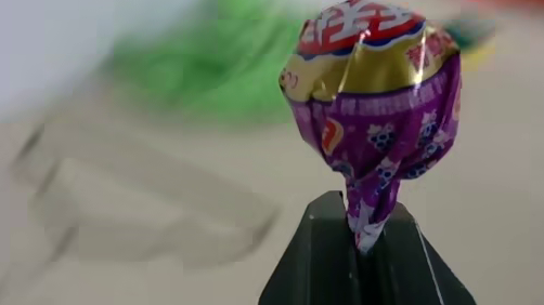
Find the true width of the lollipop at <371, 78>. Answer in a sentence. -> The width across the lollipop at <371, 78> works out to 1.1 inches.
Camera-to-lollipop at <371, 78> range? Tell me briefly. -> The camera depth at the lollipop at <371, 78> is 2.6 inches.
